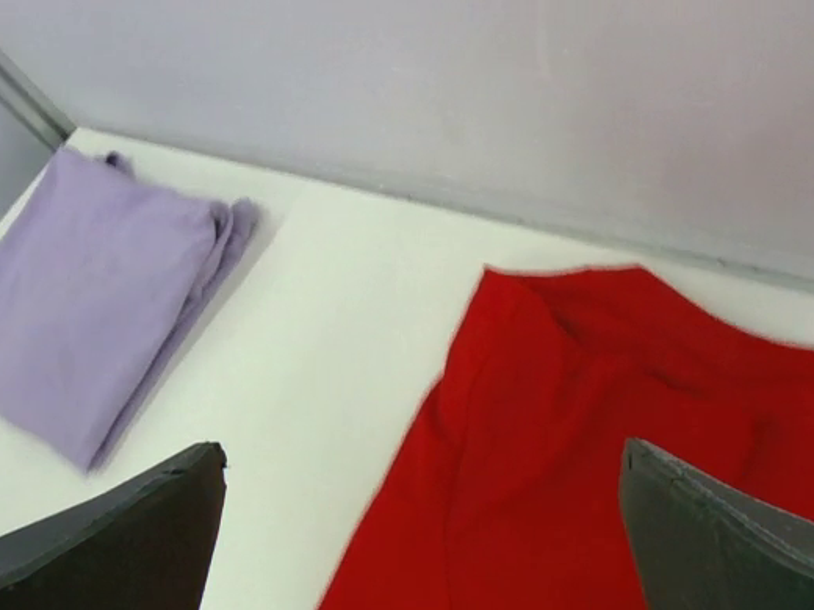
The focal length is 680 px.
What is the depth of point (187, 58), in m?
0.47
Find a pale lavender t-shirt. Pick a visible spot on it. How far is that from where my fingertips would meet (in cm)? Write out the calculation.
Where the fingertips would meet: pixel (420, 456), depth ≈ 14.9 cm
Pale lavender t-shirt: pixel (79, 297), depth ≈ 50.7 cm
Forward = object depth - fingertip depth = 50.7 - 14.9 = 35.8 cm
Right of the fingertips ≈ -26.0 cm
Down from the fingertips ≈ -7.8 cm
Total distance = √(forward² + right² + down²) = √(35.8² + (-26.0)² + (-7.8)²) = 44.9 cm
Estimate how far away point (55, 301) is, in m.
0.52
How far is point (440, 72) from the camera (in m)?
0.36
